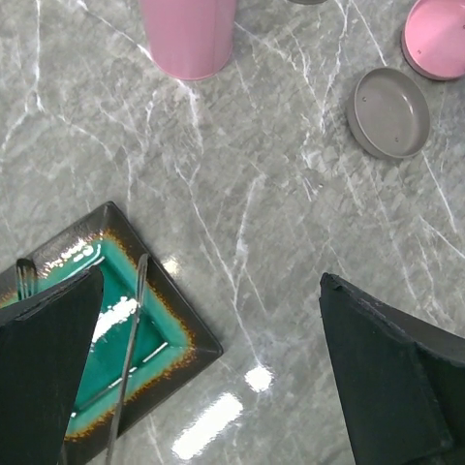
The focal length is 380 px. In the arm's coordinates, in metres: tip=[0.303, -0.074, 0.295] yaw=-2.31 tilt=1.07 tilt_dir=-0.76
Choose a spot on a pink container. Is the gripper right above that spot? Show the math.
Pink container: at (189, 33)
Spot straight below the gripper: (209, 297)
Gap right in the image ≈ -0.026 m
Gap up in the image ≈ 0.252 m
Image right, in the arm's axes = (cos(yaw), sin(yaw)) = (cos(-2.31), sin(-2.31)) = (-0.674, -0.739)
Image up, in the arm's axes = (-sin(yaw), cos(yaw)) = (0.739, -0.674)
Move = gap right × image right + gap up × image up = -0.026 × (-0.674, -0.739) + 0.252 × (0.739, -0.674) = (0.204, -0.151) m
Goal = tip + move = (0.303, -0.074) + (0.204, -0.151) = (0.507, -0.225) m
Distance to move = √(0.204² + (-0.151)²) = 0.254 m
Lined up (within 0.02 m)? 0.254 ≥ 0.02, so no
